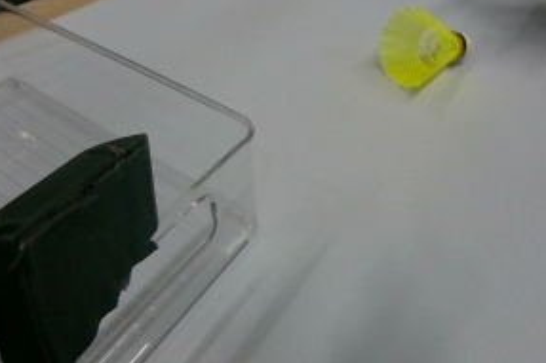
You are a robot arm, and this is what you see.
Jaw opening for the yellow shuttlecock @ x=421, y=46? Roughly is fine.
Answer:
60 mm
